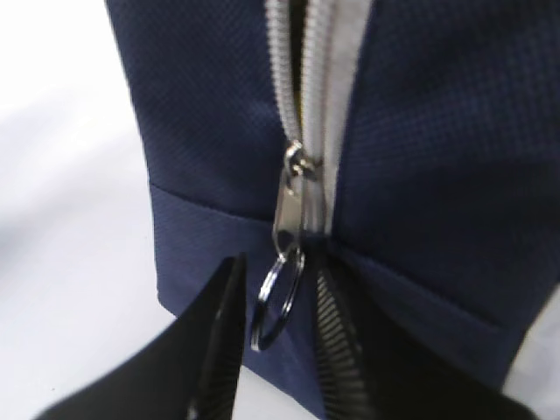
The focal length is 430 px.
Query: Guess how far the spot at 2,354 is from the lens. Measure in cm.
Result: 20.5 cm
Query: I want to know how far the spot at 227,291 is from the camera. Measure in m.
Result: 0.095 m
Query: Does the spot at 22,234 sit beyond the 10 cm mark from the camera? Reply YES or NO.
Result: YES
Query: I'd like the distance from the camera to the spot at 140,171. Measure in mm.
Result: 294 mm
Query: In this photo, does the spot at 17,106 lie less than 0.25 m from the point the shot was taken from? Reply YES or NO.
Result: NO
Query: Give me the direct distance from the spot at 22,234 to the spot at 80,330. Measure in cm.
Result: 8.6 cm
